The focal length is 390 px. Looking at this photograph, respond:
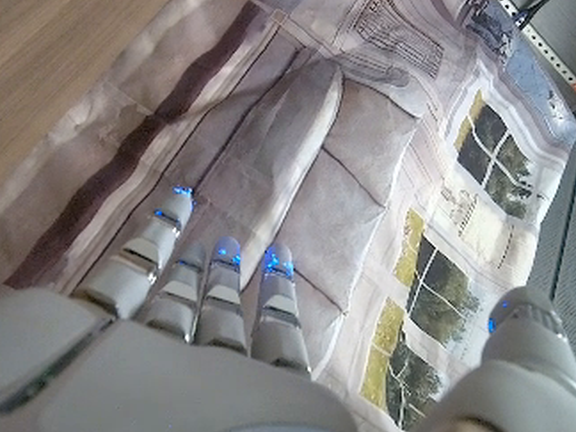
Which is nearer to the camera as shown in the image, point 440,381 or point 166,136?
point 166,136

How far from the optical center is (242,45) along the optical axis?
2.213 ft

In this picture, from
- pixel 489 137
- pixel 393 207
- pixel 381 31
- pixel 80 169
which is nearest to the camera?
pixel 80 169

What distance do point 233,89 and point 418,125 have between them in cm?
34.8

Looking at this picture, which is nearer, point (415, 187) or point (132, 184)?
point (132, 184)

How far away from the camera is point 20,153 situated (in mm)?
464

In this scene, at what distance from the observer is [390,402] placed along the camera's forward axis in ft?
1.92

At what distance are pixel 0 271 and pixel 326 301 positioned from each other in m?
0.40

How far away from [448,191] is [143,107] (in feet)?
1.99

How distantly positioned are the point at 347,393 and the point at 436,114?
0.53 metres

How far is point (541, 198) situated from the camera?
92.6 centimetres

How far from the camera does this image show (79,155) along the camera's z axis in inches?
20.01

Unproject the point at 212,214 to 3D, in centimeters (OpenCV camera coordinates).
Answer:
(-10.1, -0.1, 51.8)

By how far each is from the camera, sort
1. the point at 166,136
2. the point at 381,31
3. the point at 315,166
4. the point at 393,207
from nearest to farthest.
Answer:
the point at 166,136, the point at 315,166, the point at 393,207, the point at 381,31

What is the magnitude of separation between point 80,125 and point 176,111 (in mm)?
131

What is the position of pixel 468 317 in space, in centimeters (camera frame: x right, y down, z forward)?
(34.5, 18.3, 76.8)

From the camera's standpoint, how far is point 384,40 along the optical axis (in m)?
0.80

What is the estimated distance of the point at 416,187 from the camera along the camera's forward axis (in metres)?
0.76

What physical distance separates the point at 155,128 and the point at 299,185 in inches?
8.54

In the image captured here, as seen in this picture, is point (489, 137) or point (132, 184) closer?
point (132, 184)

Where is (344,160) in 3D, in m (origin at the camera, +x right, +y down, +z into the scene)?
(0.086, -0.077, 0.639)

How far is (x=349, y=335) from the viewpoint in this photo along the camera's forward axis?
55.9cm

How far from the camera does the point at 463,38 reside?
35.53 inches
